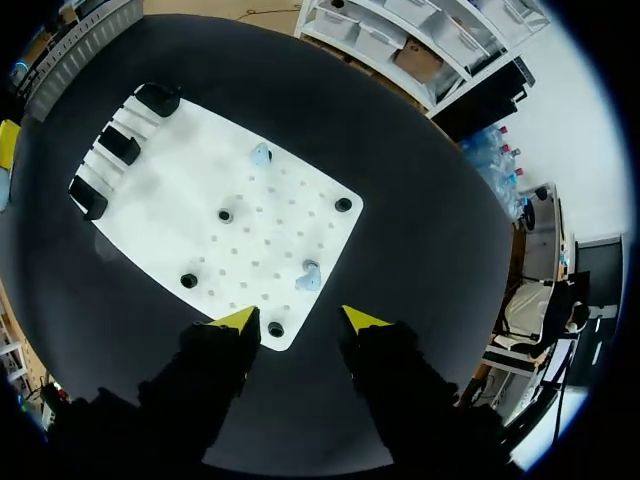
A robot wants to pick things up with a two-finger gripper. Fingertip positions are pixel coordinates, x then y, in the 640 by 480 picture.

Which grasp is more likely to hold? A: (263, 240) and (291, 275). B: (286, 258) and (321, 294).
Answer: B

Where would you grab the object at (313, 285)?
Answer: [[291, 259], [317, 293]]

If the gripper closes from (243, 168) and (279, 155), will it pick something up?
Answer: Yes

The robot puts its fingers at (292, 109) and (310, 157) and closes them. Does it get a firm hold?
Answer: No

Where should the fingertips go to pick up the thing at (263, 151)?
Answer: [[256, 142], [270, 176]]

